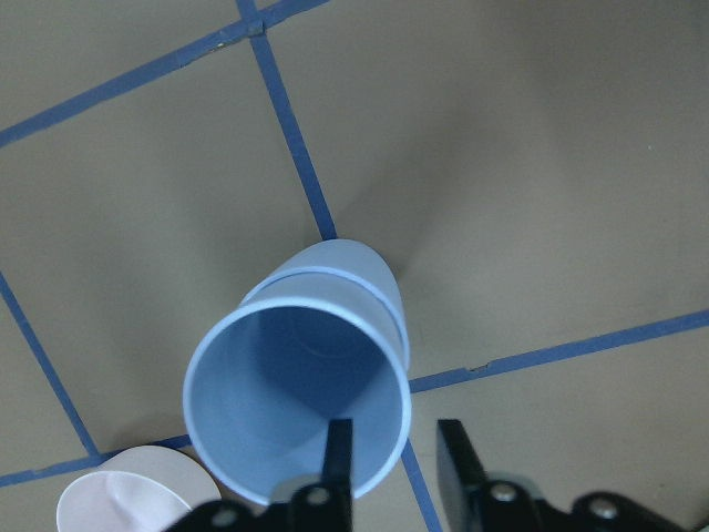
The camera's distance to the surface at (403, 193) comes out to 301 millimetres.
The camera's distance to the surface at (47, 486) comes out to 420 millimetres.
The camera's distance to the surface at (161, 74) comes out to 303 millimetres.
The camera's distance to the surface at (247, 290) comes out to 336 millimetres.
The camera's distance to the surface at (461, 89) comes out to 279 millimetres.
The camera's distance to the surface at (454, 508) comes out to 132 millimetres.
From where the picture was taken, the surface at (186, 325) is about 352 millimetres away.
